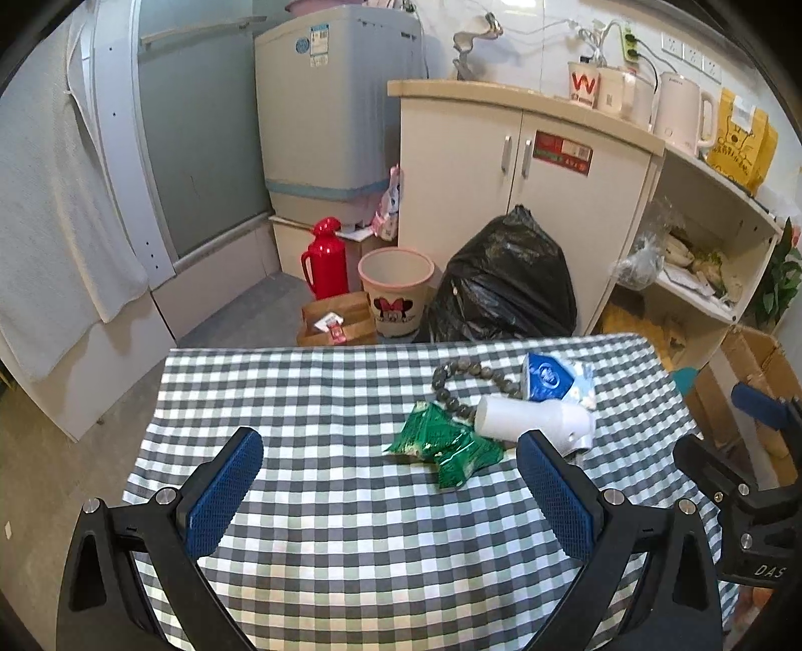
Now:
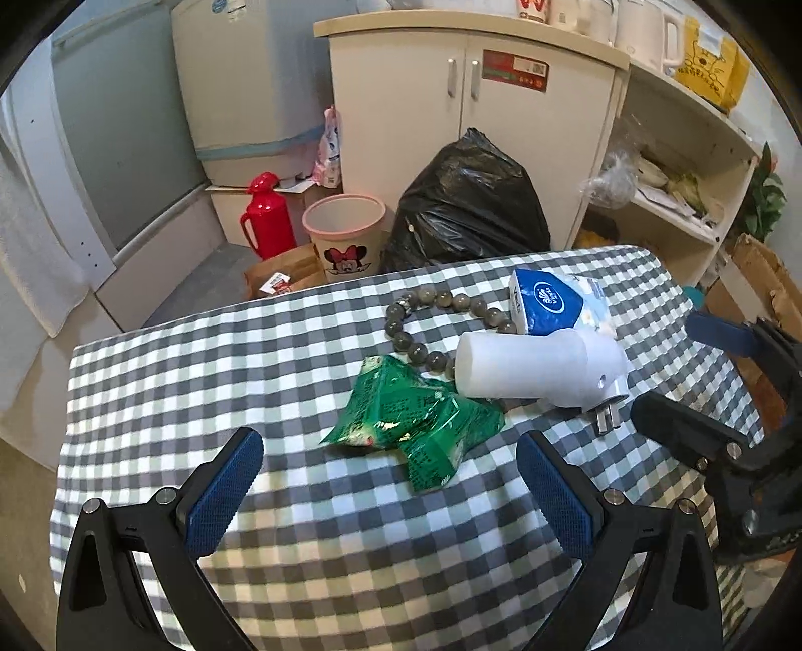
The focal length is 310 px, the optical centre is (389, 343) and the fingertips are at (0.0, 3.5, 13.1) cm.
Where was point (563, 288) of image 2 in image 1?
[560, 369]
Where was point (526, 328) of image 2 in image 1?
[528, 396]
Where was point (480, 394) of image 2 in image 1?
[489, 435]
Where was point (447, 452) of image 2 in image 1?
[463, 466]
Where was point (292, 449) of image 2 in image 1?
[361, 454]
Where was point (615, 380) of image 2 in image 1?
[582, 437]
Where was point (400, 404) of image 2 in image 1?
[439, 433]
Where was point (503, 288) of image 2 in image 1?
[518, 365]
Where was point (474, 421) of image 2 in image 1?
[482, 451]
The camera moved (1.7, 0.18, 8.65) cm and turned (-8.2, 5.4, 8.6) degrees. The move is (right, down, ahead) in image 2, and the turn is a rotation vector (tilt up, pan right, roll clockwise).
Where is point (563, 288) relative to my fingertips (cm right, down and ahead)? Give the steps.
Same point in image 1: (560, 369)
Lens distortion: too large to triangulate
Depth by eye: about 18.3 cm
Right of the camera: about 11.7 cm
Down from the camera: about -3.8 cm
From the fingertips = (right, down, depth) - fingertips = (11.7, -3.8, 18.3) - (0.0, 3.5, 13.1) = (11.7, -7.3, 5.2) cm
Would the fingertips close on that exact spot? no
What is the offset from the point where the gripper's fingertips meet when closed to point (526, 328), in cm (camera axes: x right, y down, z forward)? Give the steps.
Same point in image 1: (528, 396)
Lens distortion: too large to triangulate
Depth by eye: about 17.2 cm
Right of the camera: about 8.2 cm
Down from the camera: about -0.9 cm
From the fingertips = (right, down, depth) - fingertips = (8.2, -0.9, 17.2) - (0.0, 3.5, 13.1) = (8.2, -4.4, 4.1) cm
Would the fingertips close on that exact spot? no
